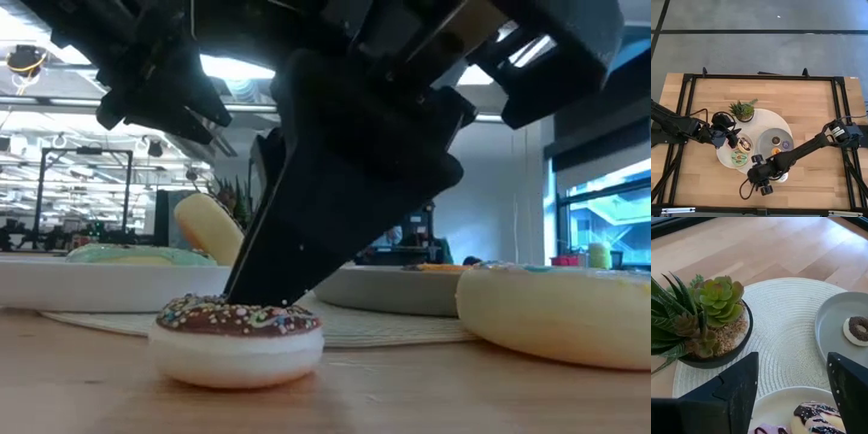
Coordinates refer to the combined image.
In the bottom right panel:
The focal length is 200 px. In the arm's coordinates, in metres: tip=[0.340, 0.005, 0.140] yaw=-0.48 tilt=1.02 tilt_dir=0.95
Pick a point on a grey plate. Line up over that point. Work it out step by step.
Grey plate: pixel (834, 320)
Where the gripper would land: (751, 417)
Gap right in the picture ~ 0.129 m
Gap up in the picture ~ 0.156 m
Picture right, in the arm's axes = (cos(yaw), sin(yaw)) = (cos(-0.48), sin(-0.48)) = (0.887, -0.462)
Picture up, in the arm's axes = (-sin(yaw), cos(yaw)) = (0.462, 0.887)
Move = gap right * picture right + gap up * picture up = 0.129 * (0.887, -0.462) + 0.156 * (0.462, 0.887) = (0.186, 0.079) m
New position = tip + move = (0.340, 0.005) + (0.186, 0.079) = (0.526, 0.084) m
Length of the move = sqrt(0.186**2 + 0.079**2) = 0.202 m
Lined up already (within 0.02 m)? 0.202 >= 0.02, so no
